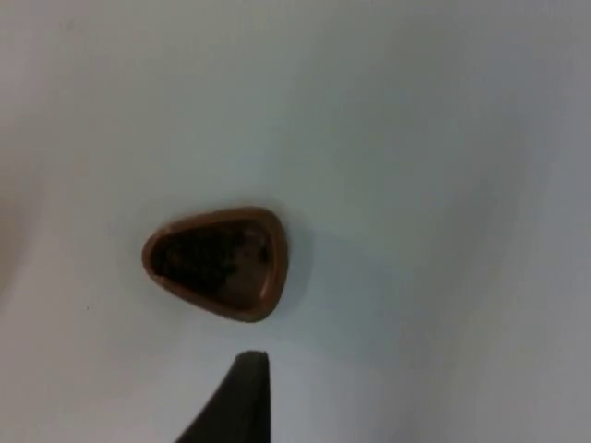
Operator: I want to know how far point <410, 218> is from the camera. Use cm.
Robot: 39.1 centimeters
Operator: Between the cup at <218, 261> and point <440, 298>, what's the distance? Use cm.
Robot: 15.3 centimeters
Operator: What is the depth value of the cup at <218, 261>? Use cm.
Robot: 38.3 centimeters
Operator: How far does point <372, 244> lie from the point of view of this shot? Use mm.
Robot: 390 millimeters
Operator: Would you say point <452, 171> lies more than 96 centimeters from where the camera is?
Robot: Nope
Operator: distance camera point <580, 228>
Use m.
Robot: 0.389 meters
